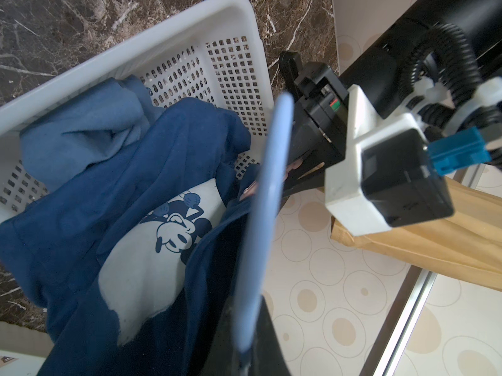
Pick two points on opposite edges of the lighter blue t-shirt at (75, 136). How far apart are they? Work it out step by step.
Real size ≈ 15.1 cm
Endpoints: (24, 168), (148, 93)
Apparent size = √((148 − 24)² + (168 − 93)²) = 145 px
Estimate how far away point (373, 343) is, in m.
0.518
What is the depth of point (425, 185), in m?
0.080
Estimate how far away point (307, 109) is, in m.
0.154
